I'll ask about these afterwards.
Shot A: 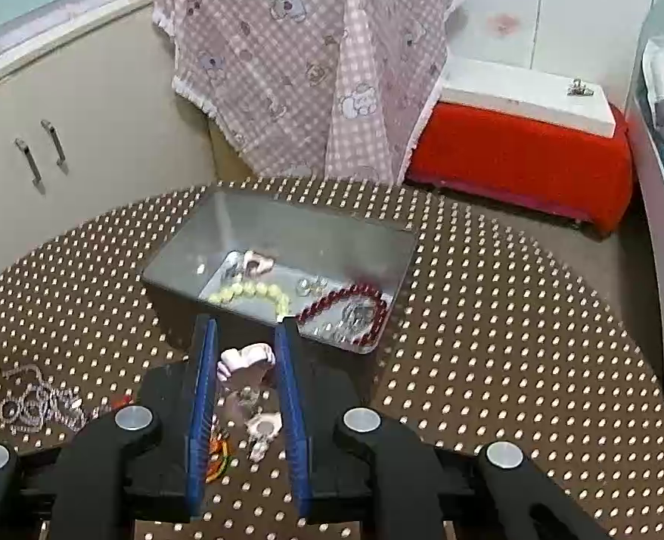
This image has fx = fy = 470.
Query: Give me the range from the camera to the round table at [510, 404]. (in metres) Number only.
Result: 0.265
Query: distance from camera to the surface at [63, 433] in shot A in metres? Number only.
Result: 0.244
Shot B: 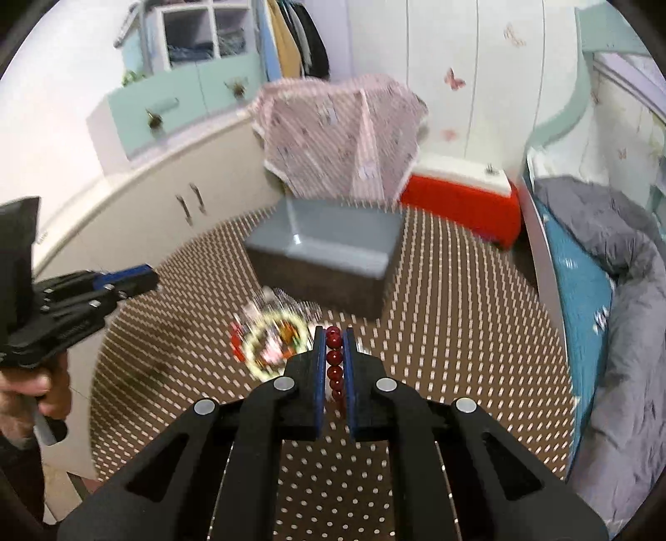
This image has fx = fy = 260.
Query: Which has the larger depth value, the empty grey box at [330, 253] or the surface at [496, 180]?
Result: surface at [496, 180]
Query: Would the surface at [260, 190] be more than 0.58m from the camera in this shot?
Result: Yep
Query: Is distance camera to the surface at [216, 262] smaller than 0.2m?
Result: Nope
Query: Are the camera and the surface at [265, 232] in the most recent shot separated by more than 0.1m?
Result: Yep
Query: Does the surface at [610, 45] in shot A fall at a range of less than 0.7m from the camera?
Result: Nope
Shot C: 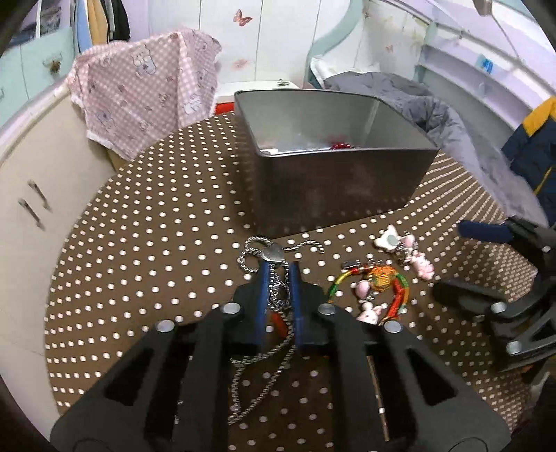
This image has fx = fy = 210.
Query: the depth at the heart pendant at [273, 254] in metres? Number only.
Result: 0.130
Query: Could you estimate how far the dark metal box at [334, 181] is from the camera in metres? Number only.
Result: 0.116
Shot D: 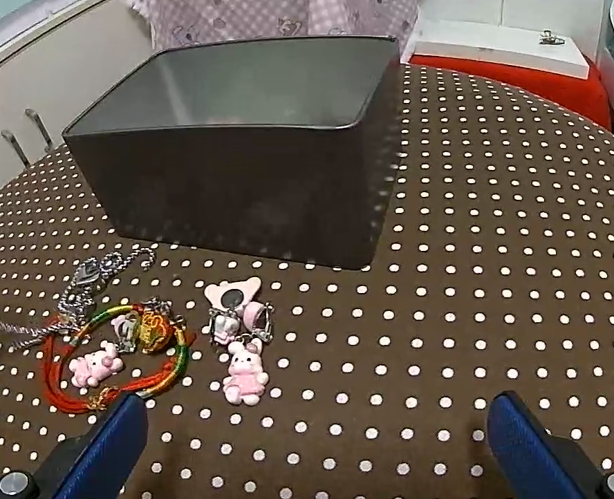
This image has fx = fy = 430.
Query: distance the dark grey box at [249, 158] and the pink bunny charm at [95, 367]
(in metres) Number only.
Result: 0.103
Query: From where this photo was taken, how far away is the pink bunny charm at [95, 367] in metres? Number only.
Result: 0.154
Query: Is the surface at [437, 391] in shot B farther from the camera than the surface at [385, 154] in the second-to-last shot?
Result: Yep
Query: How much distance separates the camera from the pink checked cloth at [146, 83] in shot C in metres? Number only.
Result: 0.557
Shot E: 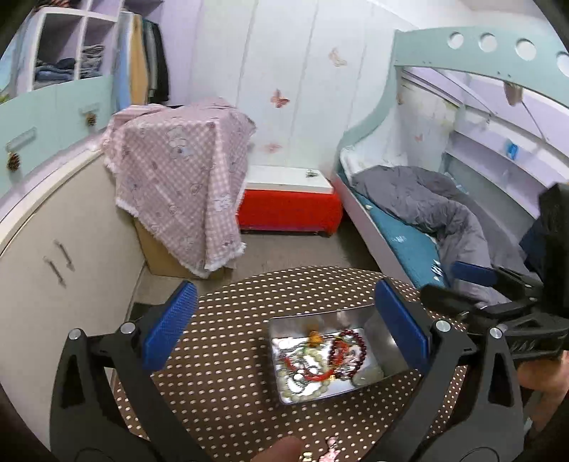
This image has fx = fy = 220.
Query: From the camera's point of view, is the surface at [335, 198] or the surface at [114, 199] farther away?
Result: surface at [335, 198]
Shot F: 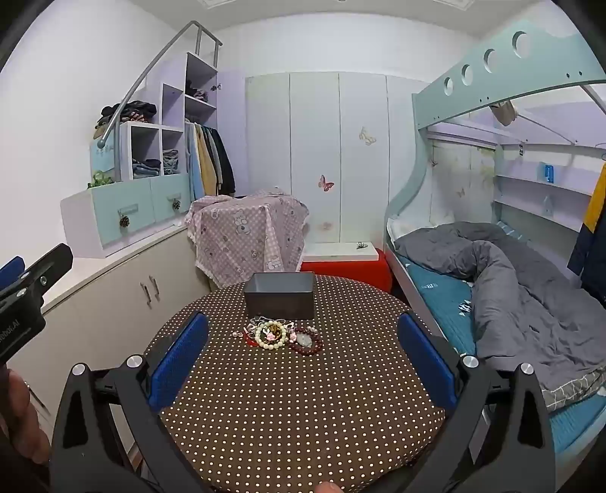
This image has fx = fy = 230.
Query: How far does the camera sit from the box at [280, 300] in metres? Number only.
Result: 0.456
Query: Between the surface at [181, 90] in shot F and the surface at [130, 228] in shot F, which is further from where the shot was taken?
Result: surface at [181, 90] in shot F
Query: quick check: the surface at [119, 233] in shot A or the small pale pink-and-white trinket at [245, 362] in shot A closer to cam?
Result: small pale pink-and-white trinket at [245, 362] in shot A
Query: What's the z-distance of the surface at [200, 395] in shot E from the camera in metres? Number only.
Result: 0.168
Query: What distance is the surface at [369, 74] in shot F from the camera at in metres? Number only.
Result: 1.455
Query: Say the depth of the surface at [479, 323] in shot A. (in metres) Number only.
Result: 0.307
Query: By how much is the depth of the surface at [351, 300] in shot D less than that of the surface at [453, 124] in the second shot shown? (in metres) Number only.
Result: 1.031
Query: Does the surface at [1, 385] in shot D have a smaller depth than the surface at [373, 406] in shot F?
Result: Yep
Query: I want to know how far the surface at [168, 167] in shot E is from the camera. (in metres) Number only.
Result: 0.731
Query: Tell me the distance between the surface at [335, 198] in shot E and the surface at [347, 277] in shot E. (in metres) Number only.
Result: 1.089
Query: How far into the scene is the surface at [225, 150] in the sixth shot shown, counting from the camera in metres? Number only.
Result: 1.613
